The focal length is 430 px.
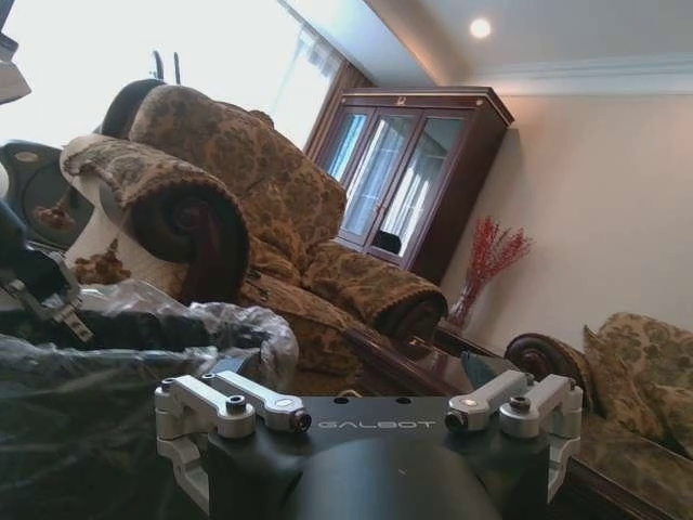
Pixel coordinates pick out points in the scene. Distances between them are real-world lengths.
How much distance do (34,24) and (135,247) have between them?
7.615ft

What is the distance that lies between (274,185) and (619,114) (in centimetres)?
217.0

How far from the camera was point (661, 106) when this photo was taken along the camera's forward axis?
2344mm

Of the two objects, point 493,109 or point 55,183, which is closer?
point 55,183

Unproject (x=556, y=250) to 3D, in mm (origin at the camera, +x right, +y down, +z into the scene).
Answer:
(1265, -72, 2484)

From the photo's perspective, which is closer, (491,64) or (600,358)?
(600,358)

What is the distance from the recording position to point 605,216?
7.747 feet

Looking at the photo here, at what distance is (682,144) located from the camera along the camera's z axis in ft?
7.272

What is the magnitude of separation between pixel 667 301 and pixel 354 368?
1.744 m

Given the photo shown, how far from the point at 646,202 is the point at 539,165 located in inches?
26.13

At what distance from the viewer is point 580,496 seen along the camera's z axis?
17.84 inches

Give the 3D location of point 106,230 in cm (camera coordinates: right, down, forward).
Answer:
(-59.4, -8.3, 106.3)

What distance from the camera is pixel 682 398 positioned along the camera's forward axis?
1558 millimetres

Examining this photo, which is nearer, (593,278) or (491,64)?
(593,278)

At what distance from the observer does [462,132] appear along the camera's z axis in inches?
107.08

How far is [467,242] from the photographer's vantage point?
2.904 metres

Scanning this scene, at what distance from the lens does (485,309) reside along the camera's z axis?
265.7 cm
